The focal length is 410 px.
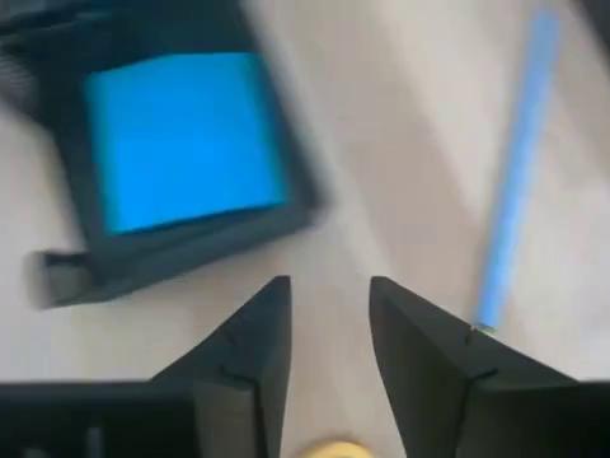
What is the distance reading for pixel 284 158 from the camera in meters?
0.19

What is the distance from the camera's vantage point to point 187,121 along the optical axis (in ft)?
0.61

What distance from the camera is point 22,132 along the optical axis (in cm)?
19.0

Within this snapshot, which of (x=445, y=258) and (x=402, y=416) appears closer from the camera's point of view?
(x=402, y=416)

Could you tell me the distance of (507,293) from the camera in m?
0.19

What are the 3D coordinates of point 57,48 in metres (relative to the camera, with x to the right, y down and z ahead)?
(-0.103, -0.075, 0.167)

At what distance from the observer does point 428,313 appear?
0.266 feet

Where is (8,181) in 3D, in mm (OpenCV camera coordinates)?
(-139, -22, 187)

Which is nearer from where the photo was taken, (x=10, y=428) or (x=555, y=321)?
(x=10, y=428)

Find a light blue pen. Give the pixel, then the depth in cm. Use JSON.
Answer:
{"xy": [511, 191], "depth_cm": 19.7}

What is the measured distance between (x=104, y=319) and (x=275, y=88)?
13.3 cm

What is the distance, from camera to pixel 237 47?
193 millimetres

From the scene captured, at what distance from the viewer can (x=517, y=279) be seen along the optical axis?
0.640ft

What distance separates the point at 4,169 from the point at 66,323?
0.257ft

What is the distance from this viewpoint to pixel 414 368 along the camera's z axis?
7.8cm

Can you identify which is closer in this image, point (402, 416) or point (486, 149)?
point (402, 416)

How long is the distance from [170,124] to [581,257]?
0.20 m

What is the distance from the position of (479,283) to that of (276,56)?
146mm
